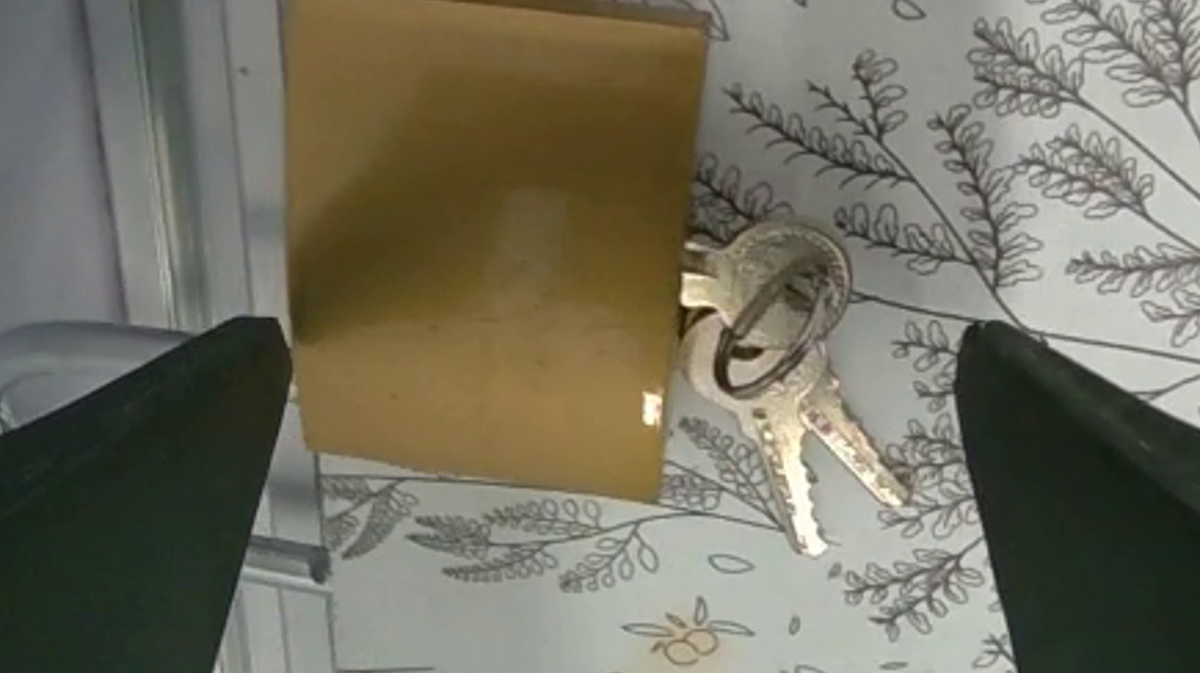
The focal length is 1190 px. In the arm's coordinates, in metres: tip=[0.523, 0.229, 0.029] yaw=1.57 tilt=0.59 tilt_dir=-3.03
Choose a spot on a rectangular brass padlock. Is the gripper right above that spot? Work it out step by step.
Rectangular brass padlock: at (489, 142)
Spot straight below the gripper: (621, 327)
Offset right in the image ≈ -0.016 m
Offset up in the image ≈ 0.025 m
Image right, in the arm's axes = (cos(yaw), sin(yaw)) = (cos(1.57), sin(1.57)) = (0.001, 1.000)
Image up, in the arm's axes = (-sin(yaw), cos(yaw)) = (-1.000, 0.001)
Move = offset right × image right + offset up × image up = -0.016 × (0.001, 1.000) + 0.025 × (-1.000, 0.001) = (-0.025, -0.016) m
Target = tip + move = (0.523, 0.229) + (-0.025, -0.016) = (0.498, 0.213) m
Distance to move = √((-0.025)² + (-0.016)²) = 0.030 m
Lined up (within 0.02 m)? 0.030 ≥ 0.02, so no
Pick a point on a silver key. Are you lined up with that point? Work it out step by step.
Silver key: at (790, 406)
Spot straight below the gripper: (621, 327)
Offset right in the image ≈ 0.023 m
Offset up in the image ≈ -0.018 m
Image right, in the arm's axes = (cos(yaw), sin(yaw)) = (cos(1.57), sin(1.57)) = (0.001, 1.000)
Image up, in the arm's axes = (-sin(yaw), cos(yaw)) = (-1.000, 0.001)
Move = offset right × image right + offset up × image up = 0.023 × (0.001, 1.000) + (-0.018) × (-1.000, 0.001) = (0.018, 0.023) m
Target = tip + move = (0.523, 0.229) + (0.018, 0.023) = (0.541, 0.252) m
Distance to move = √(0.018² + 0.023²) = 0.029 m
Lined up (within 0.02 m)? 0.029 ≥ 0.02, so no
